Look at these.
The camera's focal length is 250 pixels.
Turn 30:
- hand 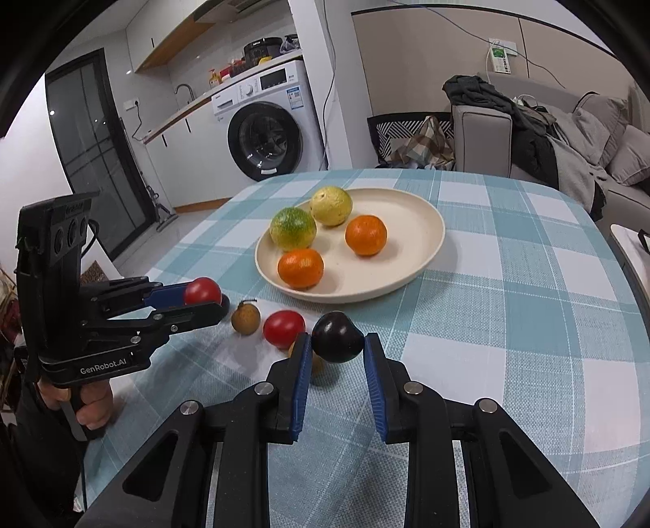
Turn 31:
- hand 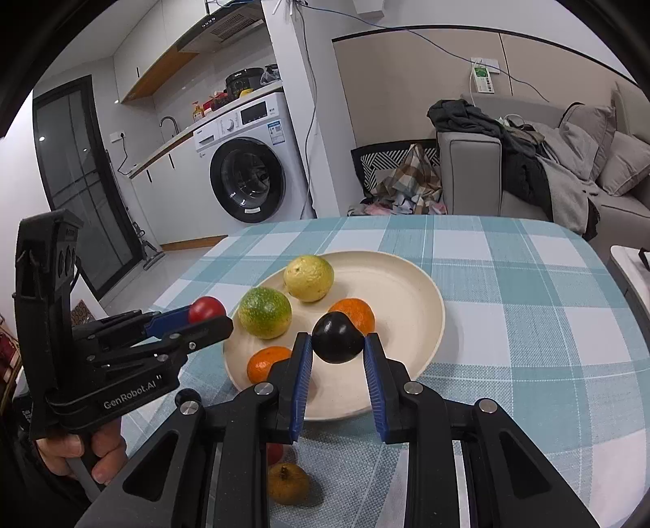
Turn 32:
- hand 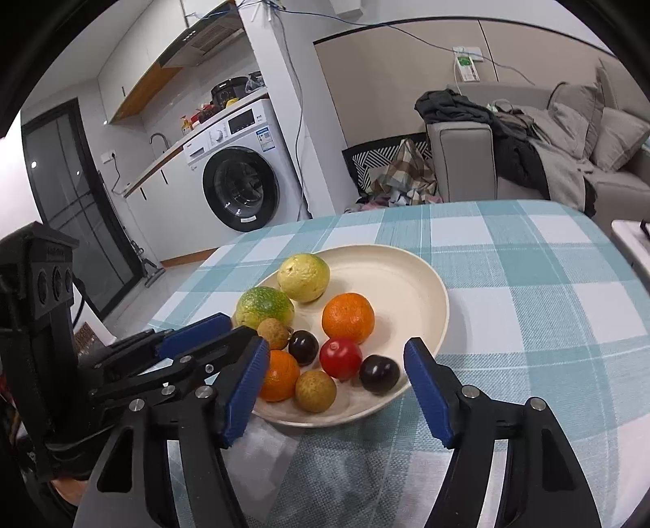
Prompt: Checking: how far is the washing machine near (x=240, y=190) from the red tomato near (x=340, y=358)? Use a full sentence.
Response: In the real scene, the washing machine near (x=240, y=190) and the red tomato near (x=340, y=358) are separated by 143.6 centimetres, point to point.

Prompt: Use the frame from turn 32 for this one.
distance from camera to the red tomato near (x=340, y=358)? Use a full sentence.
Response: The depth of the red tomato near (x=340, y=358) is 15.3 centimetres.

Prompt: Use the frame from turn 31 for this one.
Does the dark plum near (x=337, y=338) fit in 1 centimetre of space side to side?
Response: Nope

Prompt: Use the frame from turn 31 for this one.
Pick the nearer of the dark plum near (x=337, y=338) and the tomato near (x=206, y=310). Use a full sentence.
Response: Between the dark plum near (x=337, y=338) and the tomato near (x=206, y=310), the one closer to the camera is the dark plum.

